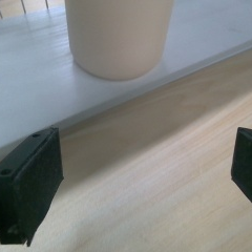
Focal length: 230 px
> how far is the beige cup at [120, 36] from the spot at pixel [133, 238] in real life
They're about 0.138 metres apart.
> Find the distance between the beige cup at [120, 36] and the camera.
I'd say 0.164 metres.
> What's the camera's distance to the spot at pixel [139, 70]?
I'd say 0.197 metres.
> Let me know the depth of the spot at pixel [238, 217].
Somewhere near 0.156 metres.
